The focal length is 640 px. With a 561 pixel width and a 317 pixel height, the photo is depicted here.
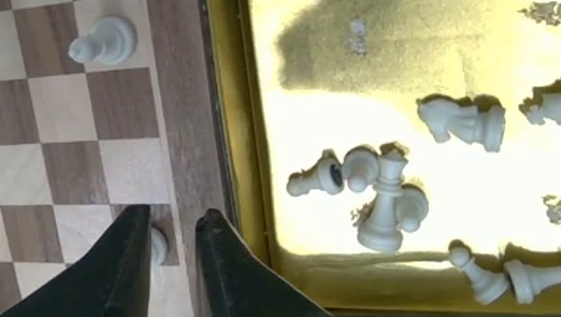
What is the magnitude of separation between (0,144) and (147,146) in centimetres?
7.5

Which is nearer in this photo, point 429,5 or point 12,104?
point 429,5

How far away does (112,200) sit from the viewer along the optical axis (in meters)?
0.283

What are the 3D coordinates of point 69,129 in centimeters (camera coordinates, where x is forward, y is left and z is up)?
(27.5, 9.5, 1.3)

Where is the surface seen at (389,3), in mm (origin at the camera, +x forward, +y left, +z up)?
(256, -42, 61)

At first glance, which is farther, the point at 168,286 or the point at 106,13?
the point at 168,286

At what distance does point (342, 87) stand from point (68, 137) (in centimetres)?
12.2

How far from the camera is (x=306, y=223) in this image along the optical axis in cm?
29.4

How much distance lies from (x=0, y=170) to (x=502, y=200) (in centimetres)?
22.3

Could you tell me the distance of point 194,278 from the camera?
28.8 centimetres

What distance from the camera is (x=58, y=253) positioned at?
0.298 m

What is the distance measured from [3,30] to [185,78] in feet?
0.284

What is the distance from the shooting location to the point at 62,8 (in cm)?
25.7

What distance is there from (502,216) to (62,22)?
0.656 feet

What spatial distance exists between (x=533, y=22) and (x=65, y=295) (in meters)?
0.215

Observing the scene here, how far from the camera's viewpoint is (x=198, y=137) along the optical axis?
0.266 meters

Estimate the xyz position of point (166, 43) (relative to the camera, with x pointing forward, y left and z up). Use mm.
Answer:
(255, 47, 47)

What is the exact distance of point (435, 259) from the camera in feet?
0.941

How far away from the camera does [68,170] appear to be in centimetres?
28.2

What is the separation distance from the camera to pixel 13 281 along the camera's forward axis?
0.308 meters

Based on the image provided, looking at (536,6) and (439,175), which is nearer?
(536,6)
